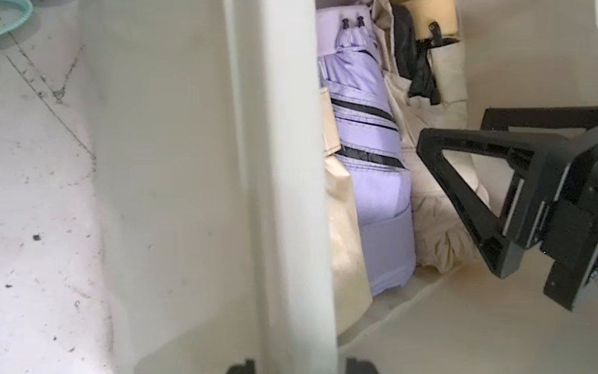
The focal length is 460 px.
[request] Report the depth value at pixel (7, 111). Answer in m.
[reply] 0.173 m.
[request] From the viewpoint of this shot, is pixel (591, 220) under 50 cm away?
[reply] Yes.
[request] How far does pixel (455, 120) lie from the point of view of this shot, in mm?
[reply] 287 mm.
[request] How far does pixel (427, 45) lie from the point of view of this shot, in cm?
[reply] 27.4 cm.
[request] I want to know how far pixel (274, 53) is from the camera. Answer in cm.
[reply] 7.2 cm.
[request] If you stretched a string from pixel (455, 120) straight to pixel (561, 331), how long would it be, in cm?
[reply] 12.1 cm.
